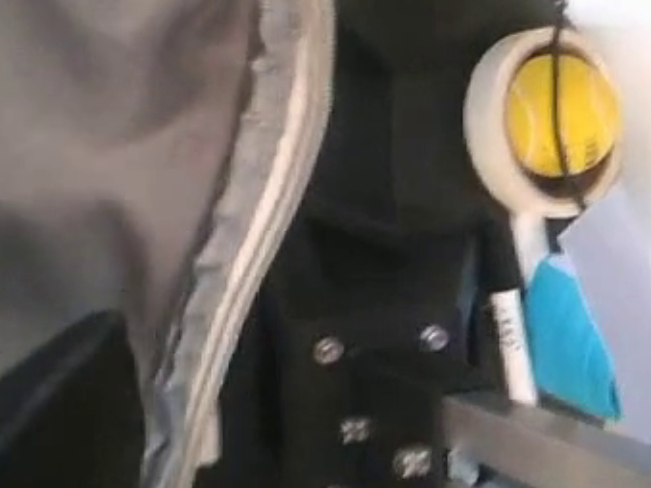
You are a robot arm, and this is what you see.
* **closest between the spot at pixel (603, 112) and the spot at pixel (423, 394):** the spot at pixel (423, 394)
* **3D distance between the yellow disc located at (571, 116) and the spot at pixel (356, 93):** 10.7 centimetres
* **the yellow disc located at (571, 116) distance from viewpoint:** 44.8 centimetres
* **viewer distance to the spot at pixel (85, 435):** 10.7 centimetres
* **distance from camera to the spot at pixel (356, 93):** 43.4 centimetres
* **Distance (the spot at pixel (367, 89), the spot at pixel (504, 475)):** 22.0 centimetres
* **the spot at pixel (603, 112) distance from the spot at pixel (580, 200):** 4.5 centimetres
* **viewer distance to the spot at pixel (580, 200):** 45.9 centimetres
